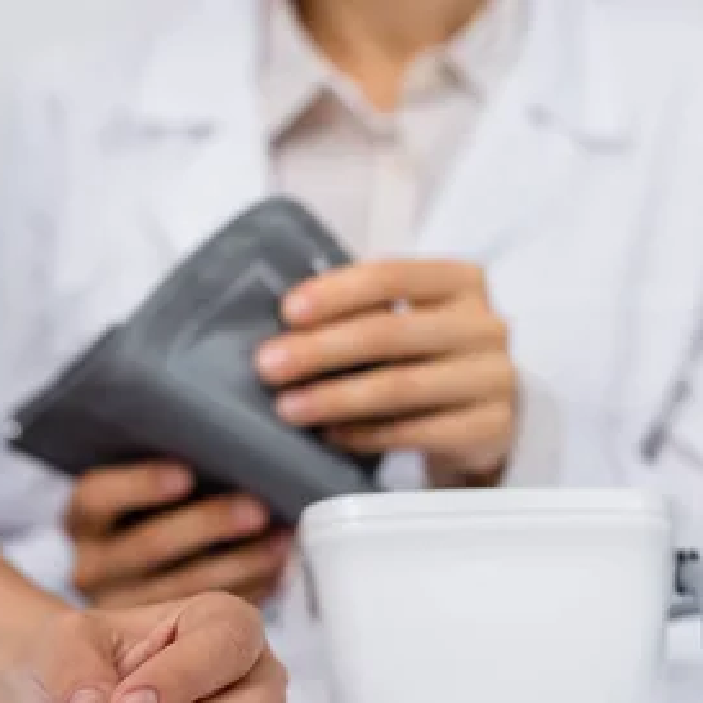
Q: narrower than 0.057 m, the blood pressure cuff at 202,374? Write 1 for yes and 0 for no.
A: 0
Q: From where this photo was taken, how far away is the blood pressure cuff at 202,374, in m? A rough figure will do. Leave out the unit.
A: 1.3
